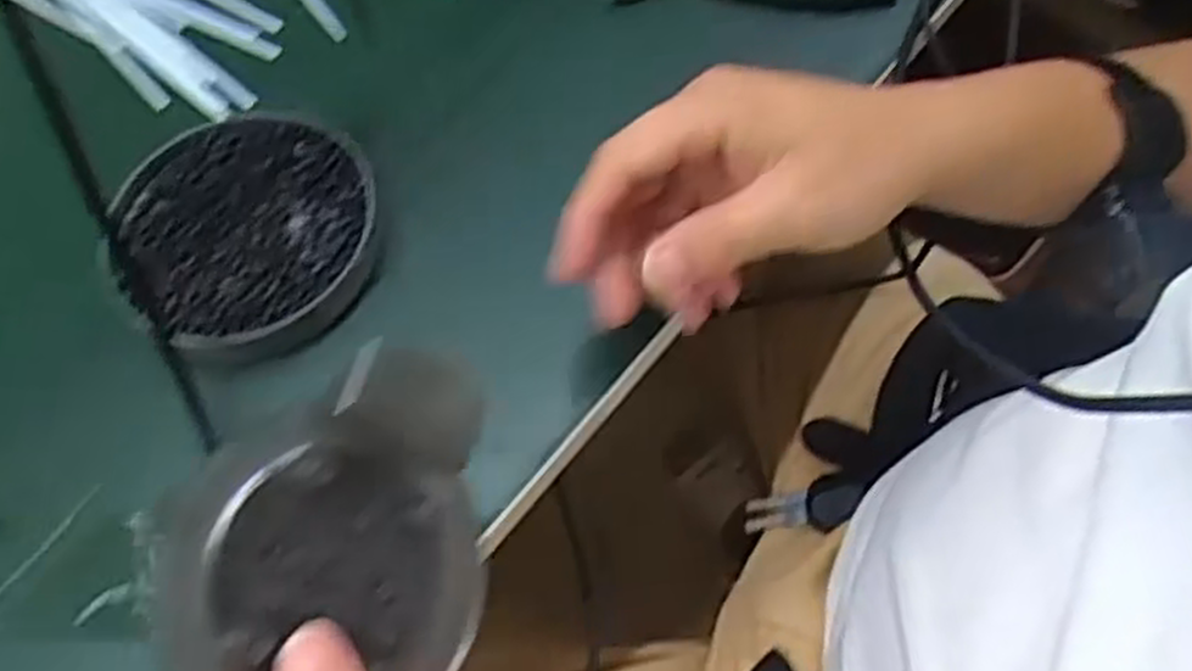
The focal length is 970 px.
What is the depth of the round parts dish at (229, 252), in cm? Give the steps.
Edge pixels: (149, 286), (371, 171)
Real size ≈ 11.0 cm
Size in pixels = √((371 - 149)² + (286 - 171)²) = 250 px
Distance from the camera = focal length × real size / size in pixels = 970 × 11.0 / 250 = 42.7 cm
